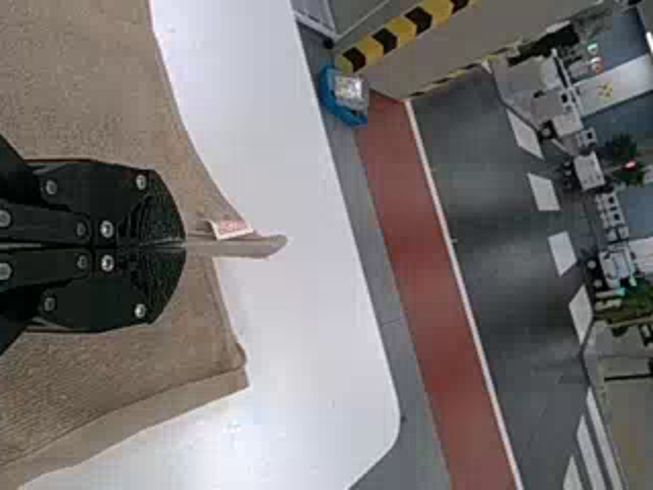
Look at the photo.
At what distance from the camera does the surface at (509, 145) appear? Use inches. About 227.3 inches.
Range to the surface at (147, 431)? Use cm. Roughly 26.6 centimeters from the viewpoint.
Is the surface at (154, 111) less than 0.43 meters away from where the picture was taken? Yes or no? yes
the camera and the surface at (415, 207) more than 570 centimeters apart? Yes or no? no
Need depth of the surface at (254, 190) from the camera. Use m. Depth: 0.395 meters.
